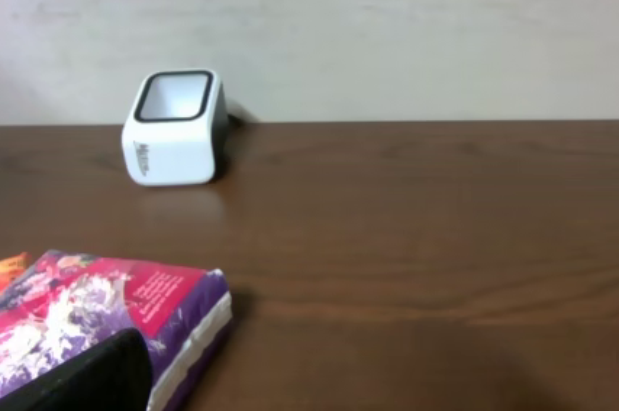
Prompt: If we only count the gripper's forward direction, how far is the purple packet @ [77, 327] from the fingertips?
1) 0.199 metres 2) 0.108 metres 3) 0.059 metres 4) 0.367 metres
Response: 2

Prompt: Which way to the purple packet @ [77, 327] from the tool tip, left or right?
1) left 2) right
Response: 1

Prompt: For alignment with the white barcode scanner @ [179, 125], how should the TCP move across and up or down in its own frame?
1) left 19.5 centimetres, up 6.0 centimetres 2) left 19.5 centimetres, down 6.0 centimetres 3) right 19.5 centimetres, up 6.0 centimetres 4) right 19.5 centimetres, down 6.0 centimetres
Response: 2

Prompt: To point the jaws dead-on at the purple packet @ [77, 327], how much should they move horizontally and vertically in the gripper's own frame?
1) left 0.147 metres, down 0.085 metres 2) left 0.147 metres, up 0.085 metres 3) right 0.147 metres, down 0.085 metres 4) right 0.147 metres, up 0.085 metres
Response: 1

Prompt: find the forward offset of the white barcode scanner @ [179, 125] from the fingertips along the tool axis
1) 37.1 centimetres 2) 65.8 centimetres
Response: 1

